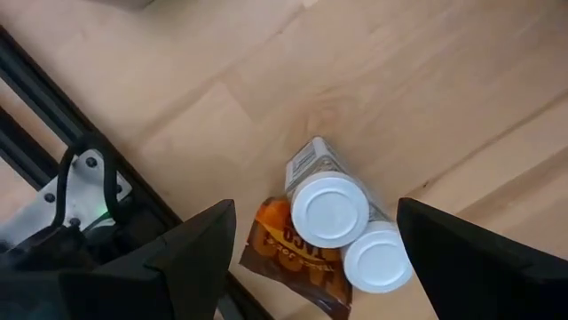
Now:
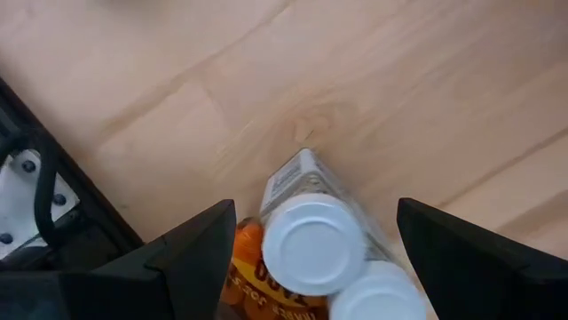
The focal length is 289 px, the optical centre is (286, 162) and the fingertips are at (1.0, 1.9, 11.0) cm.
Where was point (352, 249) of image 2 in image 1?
[359, 213]
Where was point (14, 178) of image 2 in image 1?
[81, 173]
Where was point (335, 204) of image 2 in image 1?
[345, 178]
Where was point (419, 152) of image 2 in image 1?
[412, 135]
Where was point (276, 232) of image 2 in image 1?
[301, 201]
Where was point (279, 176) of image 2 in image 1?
[297, 160]
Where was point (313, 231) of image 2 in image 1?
[328, 199]
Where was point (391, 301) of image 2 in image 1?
[389, 250]
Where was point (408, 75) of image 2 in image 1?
[402, 70]
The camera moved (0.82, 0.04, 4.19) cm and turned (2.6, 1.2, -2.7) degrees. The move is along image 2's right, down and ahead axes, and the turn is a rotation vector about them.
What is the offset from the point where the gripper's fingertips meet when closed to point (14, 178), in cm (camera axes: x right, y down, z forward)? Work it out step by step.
In image 1: (81, 173)
Lens distortion: small
Without the rotation = (81, 173) rotated by (-2.6, -1.2, 2.7) degrees = (71, 176)
Shift in x = 71 - 14 = 57 px
Pixels from centre = 71 - 286 = -215 px
Depth = (focal length * move right - pixels from centre * move ahead) / shift = (289 * 0.82 - (-215) * 4.19) / 57 = (236.98 - (-900.85)) / 57 = 1137.83 / 57 = 20.0 cm
Right of the camera ~ -19.1 cm
Down from the camera ~ 1.1 cm
Offset = (right, down, depth) - fingertips = (-19.1, 1.1, 20.0) - (1.0, 1.9, 11.0) = (-20.1, -0.8, 9.0) cm
Would the fingertips close on that exact spot? no
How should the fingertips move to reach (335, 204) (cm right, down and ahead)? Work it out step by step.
In image 1: (345, 178)
Lens distortion: small
Without the rotation = (345, 178) rotated by (-2.6, -1.2, 2.7) degrees = (338, 194)
Shift in y = 194 - 204 = -10 px
Pixels from centre = 194 - 162 = 32 px
Depth = (focal length * move down - pixels from centre * move ahead) / shift = (289 * 0.04 - 32 * 4.19) / (-10) = (11.56 - 134.08) / (-10) = -122.52 / (-10) = 12.3 cm
Right of the camera = (x - centre x) * depth / focal length = (335 - 286) * 12.3 / 289 = 2.1 cm
Down from the camera = (y - centre y) * depth / focal length = (204 - 162) * 12.3 / 289 = 1.8 cm
Offset = (right, down, depth) - fingertips = (2.1, 1.8, 12.3) - (1.0, 1.9, 11.0) = (1.1, -0.1, 1.3) cm
Would the fingertips close on that exact spot? maybe
